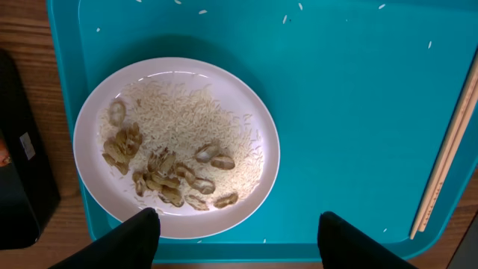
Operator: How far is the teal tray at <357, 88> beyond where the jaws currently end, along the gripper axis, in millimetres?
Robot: The approach depth from the fingertips to the teal tray at <357, 88> is about 160 millimetres.
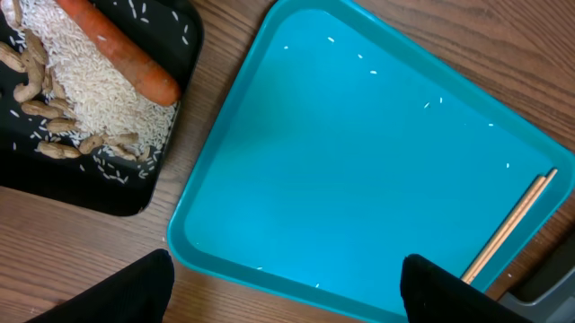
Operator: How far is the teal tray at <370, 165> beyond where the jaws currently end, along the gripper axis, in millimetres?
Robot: The approach depth from the fingertips to the teal tray at <370, 165> is about 211 millimetres.
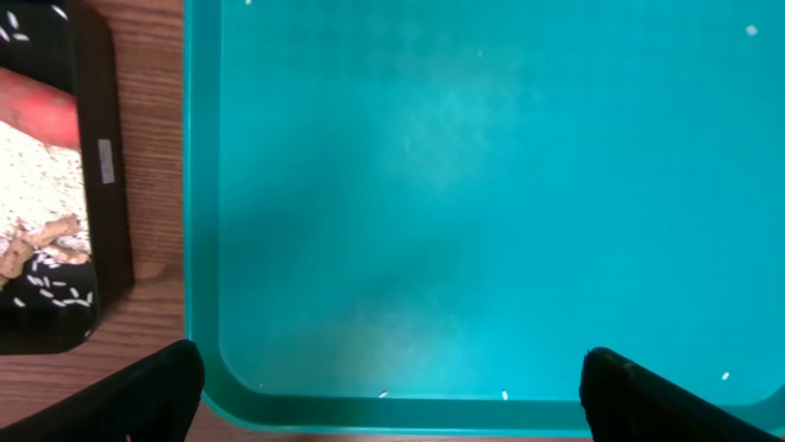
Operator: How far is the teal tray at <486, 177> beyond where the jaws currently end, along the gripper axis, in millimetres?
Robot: The approach depth from the fingertips to the teal tray at <486, 177> is about 155 millimetres.
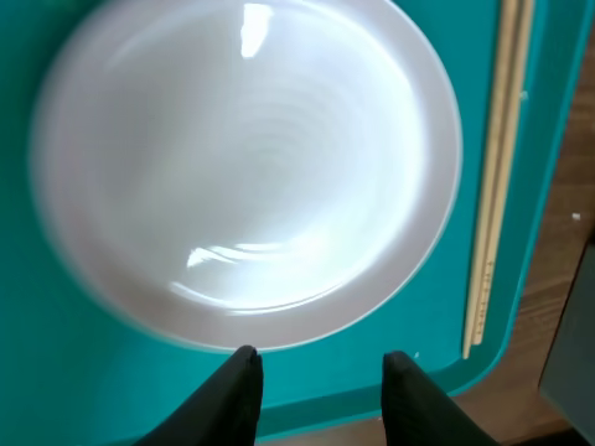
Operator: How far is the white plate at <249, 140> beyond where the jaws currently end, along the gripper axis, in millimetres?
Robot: The approach depth from the fingertips to the white plate at <249, 140> is about 108 millimetres.
